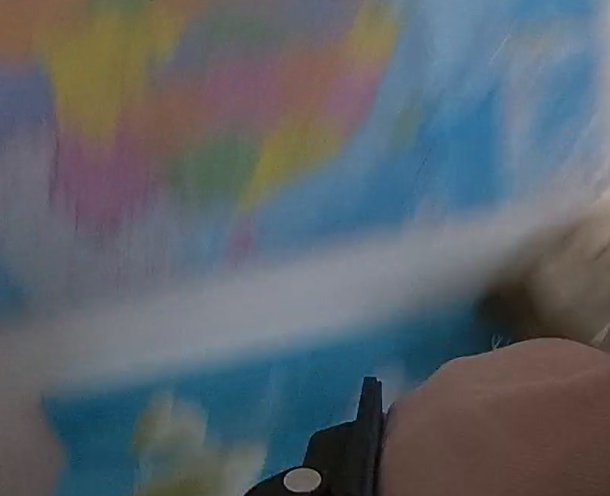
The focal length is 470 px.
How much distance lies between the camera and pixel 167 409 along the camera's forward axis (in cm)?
50.0

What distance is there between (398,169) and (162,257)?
24.3 centimetres

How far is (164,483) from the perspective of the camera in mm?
419

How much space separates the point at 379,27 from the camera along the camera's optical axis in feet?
1.21

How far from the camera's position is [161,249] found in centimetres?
43.5

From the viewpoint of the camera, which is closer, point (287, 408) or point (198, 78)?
point (198, 78)

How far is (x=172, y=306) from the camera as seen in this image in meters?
0.47

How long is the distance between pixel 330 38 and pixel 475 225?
24.5 cm

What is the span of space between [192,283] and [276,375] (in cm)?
13.7

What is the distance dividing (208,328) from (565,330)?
36.8cm

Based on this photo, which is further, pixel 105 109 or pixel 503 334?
pixel 503 334

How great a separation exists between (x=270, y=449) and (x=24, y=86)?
1.362ft

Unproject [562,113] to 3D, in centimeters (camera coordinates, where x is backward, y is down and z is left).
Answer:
(-43.3, -14.8, -26.7)

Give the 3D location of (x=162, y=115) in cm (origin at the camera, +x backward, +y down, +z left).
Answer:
(-38.0, -11.2, 12.5)

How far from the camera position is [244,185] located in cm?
41.9

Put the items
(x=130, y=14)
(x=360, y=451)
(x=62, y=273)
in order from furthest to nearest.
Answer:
(x=62, y=273) → (x=130, y=14) → (x=360, y=451)

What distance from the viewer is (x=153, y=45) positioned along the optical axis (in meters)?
0.35

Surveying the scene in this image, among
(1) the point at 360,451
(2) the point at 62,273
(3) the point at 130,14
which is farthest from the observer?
(2) the point at 62,273

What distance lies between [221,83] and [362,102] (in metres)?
0.12

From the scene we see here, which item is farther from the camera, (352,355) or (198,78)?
(352,355)

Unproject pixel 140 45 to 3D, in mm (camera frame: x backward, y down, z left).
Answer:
(-354, -167, 144)

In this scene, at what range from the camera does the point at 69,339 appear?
0.46 metres

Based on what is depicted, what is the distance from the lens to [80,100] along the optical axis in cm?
36.5
